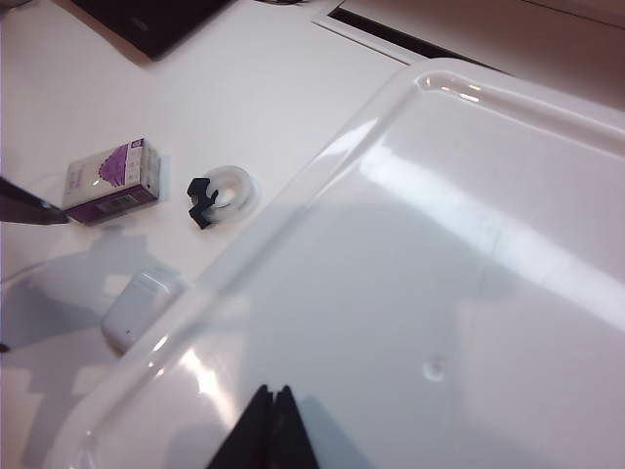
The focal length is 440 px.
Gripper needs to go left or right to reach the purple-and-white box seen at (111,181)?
Left
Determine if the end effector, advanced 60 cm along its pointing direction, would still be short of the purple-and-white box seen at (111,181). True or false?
False
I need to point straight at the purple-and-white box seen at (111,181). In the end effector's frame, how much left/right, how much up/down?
17.0 cm left, then 7.7 cm down
